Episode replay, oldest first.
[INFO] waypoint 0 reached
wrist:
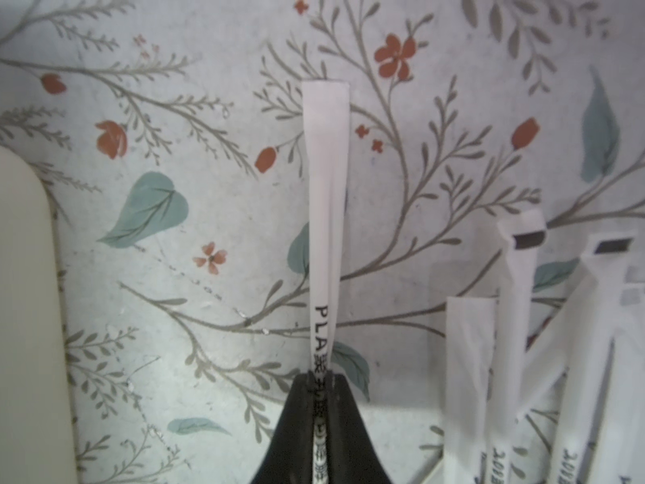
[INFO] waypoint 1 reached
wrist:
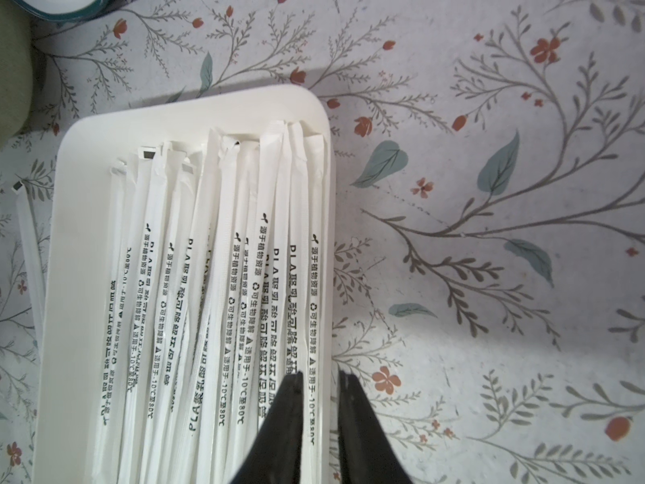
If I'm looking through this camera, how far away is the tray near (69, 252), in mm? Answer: 182 millimetres
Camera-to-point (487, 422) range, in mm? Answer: 140 millimetres
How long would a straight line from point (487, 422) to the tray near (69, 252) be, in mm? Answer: 273 millimetres
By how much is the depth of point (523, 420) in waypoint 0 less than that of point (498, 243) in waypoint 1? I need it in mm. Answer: 37 millimetres
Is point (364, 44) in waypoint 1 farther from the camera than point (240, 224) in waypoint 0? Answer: yes
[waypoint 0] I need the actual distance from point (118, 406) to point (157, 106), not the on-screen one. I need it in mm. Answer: 107 millimetres
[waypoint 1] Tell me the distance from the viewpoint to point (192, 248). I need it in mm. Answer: 180 millimetres
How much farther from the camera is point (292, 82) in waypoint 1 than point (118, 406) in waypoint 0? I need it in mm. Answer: 73 millimetres
